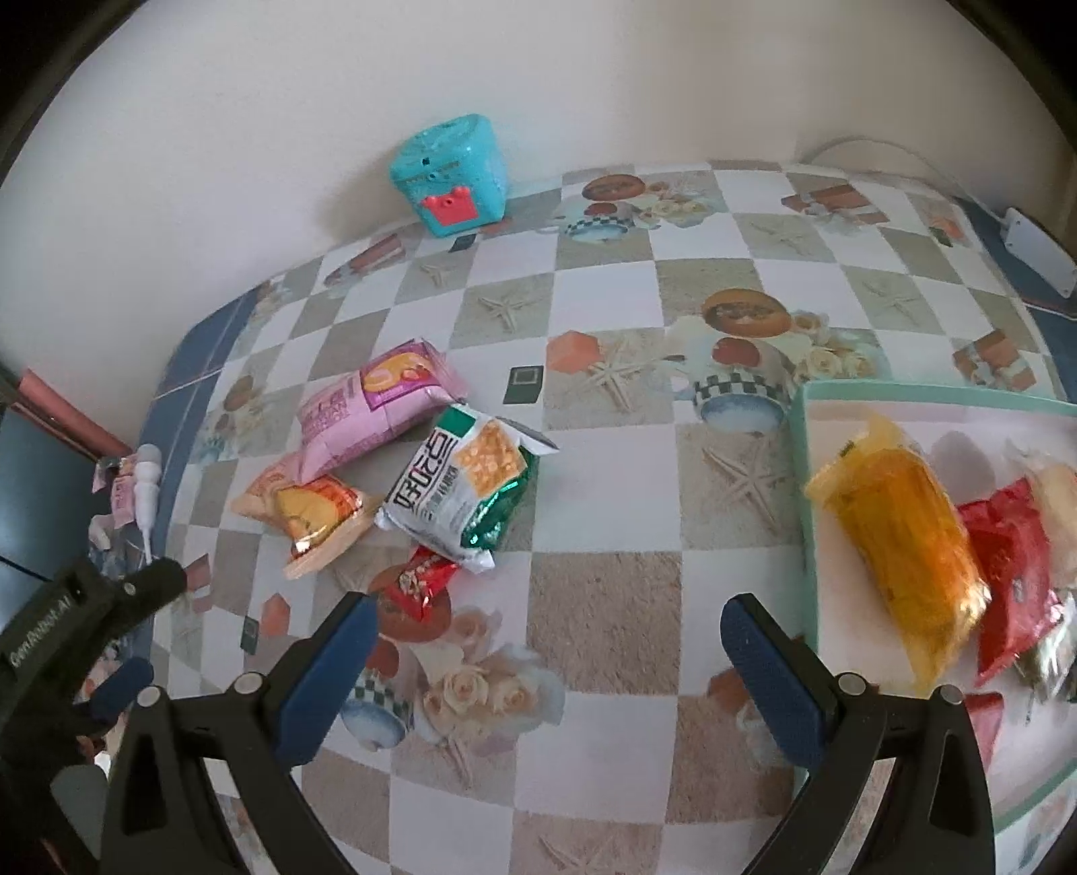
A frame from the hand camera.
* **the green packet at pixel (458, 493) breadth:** 5.4 cm
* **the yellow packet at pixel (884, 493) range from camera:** 11.3 cm
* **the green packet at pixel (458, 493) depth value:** 17.5 cm
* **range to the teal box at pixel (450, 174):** 24.6 cm
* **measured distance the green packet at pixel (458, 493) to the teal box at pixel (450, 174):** 24.6 cm
